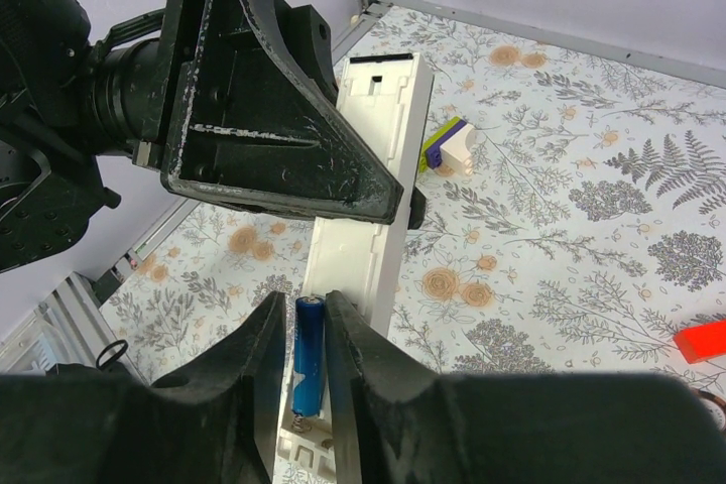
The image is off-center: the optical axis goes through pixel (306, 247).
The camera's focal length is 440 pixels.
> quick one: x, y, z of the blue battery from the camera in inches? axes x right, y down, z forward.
(0.0, 0.8, 5.7)
